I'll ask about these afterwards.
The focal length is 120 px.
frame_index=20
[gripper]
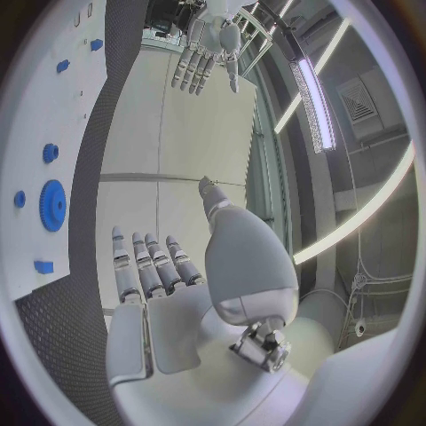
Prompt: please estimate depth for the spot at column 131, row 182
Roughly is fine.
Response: approximately 641 mm

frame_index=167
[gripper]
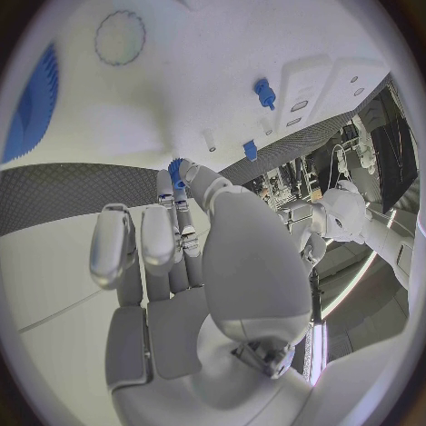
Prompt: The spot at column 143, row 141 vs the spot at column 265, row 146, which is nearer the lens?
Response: the spot at column 143, row 141

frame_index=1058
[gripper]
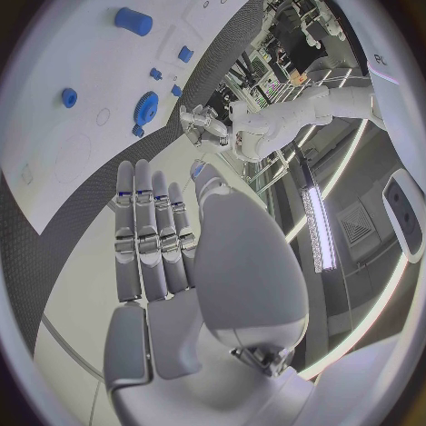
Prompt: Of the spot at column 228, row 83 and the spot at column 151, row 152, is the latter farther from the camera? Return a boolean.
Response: false

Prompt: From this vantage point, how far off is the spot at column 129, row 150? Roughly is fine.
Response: approximately 255 mm

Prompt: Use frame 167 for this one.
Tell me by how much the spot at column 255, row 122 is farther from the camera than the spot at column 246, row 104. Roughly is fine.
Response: approximately 36 mm

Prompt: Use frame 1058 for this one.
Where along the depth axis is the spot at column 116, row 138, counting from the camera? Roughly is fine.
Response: approximately 171 mm

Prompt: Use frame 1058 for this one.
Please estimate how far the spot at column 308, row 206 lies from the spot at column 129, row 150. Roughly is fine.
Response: approximately 809 mm

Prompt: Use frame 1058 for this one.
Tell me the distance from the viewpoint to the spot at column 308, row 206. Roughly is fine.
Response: approximately 566 mm

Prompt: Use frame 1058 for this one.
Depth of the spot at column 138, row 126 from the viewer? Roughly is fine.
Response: approximately 204 mm

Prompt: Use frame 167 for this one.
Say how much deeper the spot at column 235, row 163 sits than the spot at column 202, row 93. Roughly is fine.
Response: approximately 198 mm

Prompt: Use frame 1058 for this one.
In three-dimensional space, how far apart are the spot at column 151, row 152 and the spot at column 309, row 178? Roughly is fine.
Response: approximately 810 mm

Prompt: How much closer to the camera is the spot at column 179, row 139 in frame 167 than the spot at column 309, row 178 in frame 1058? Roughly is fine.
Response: 467 mm

